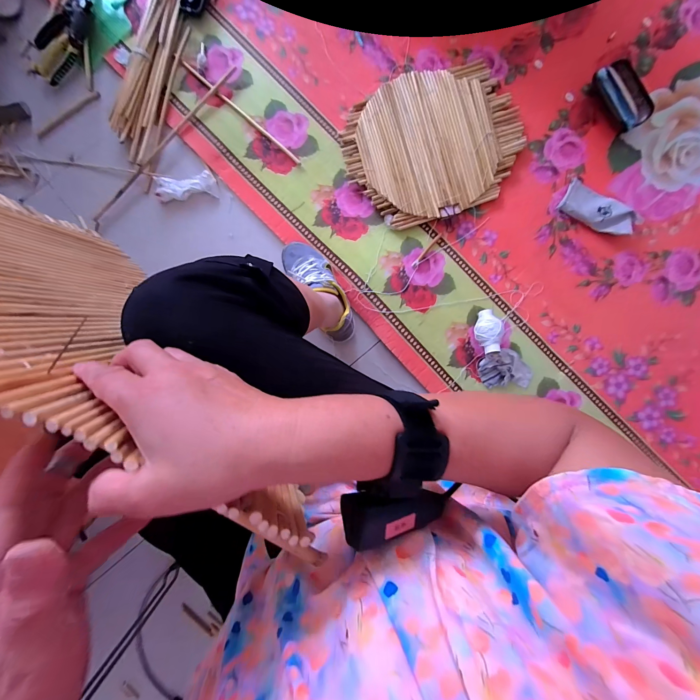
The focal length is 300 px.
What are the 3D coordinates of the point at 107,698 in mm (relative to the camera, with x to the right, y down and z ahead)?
(-542, 779, 666)

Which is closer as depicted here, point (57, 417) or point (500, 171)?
point (57, 417)

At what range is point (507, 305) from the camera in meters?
0.716

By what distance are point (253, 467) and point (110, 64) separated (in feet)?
3.534

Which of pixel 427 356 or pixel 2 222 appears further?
pixel 427 356

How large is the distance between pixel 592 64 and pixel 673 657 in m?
1.129

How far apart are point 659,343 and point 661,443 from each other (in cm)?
24.0

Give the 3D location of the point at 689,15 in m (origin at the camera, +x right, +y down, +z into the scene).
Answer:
(0.841, -0.828, 0.738)

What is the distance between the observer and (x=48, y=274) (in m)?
0.306

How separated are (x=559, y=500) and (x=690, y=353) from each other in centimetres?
90.9

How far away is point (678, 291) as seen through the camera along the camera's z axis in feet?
2.357

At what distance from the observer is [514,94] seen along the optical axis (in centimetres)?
73.6

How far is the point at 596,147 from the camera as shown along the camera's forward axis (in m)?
0.728

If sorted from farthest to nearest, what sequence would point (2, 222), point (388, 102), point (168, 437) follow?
point (388, 102) > point (2, 222) > point (168, 437)

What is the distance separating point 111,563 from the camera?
2.279 feet

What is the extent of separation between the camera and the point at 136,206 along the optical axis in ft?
2.348

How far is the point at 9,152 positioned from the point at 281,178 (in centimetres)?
66.1

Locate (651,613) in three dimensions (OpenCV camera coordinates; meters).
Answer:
(0.116, 0.101, 0.115)

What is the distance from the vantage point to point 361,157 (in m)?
0.696

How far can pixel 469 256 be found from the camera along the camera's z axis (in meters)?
0.719

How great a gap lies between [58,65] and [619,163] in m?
1.371

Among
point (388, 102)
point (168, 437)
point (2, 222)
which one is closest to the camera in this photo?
point (168, 437)

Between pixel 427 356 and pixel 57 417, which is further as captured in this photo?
pixel 427 356
